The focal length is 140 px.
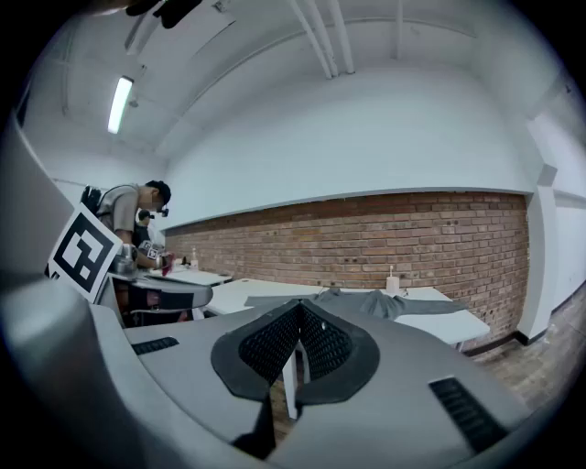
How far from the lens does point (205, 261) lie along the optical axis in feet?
5.38

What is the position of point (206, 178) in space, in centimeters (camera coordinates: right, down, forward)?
(-122.3, -72.8, 153.1)

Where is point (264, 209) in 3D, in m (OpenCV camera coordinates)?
(-0.346, -0.237, 1.292)

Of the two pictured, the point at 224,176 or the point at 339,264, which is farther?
the point at 224,176

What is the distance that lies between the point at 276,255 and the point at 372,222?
0.82m

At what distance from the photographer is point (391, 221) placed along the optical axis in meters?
0.87

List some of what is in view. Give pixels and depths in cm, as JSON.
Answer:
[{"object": "robe", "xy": [366, 299], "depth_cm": 69.1}]

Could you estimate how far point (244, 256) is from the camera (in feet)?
4.44

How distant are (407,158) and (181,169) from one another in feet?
10.53

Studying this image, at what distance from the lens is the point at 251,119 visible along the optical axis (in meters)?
1.28

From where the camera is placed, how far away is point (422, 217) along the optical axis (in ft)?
2.57

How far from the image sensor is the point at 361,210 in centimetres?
96.0

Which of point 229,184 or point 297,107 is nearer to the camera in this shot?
point 297,107

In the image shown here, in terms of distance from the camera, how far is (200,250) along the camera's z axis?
1.70 m

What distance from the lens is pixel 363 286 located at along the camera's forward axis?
91.6 centimetres

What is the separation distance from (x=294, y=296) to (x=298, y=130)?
4.347 feet

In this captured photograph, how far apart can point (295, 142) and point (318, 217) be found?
671 millimetres

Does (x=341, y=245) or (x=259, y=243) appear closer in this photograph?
(x=341, y=245)
